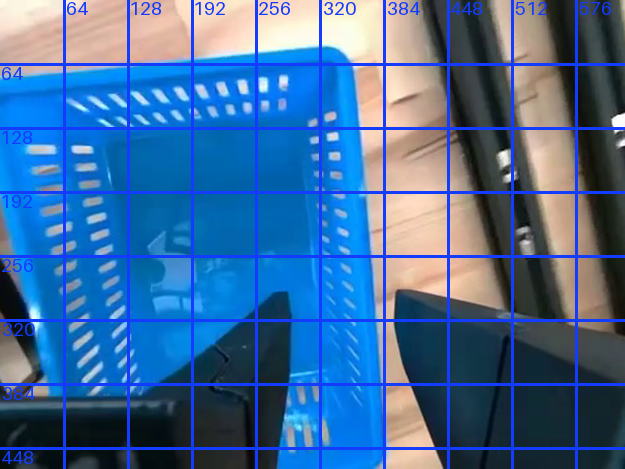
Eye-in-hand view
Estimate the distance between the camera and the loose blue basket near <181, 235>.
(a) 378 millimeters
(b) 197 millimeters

b

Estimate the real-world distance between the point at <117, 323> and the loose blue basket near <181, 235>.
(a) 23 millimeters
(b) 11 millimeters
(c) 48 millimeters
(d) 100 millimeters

c

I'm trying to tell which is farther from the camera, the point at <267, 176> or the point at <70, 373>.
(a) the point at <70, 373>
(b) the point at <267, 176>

b

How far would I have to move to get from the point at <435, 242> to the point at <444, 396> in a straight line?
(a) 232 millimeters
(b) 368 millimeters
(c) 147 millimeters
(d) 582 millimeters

c

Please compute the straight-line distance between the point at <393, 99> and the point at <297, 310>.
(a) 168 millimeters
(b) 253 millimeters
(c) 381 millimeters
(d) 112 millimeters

d

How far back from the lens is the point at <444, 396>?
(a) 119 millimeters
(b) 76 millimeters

b

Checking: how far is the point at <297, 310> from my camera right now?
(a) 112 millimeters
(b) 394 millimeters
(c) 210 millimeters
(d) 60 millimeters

c

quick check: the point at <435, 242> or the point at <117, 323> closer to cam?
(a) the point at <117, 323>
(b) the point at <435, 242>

a

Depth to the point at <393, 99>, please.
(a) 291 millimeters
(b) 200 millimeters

b

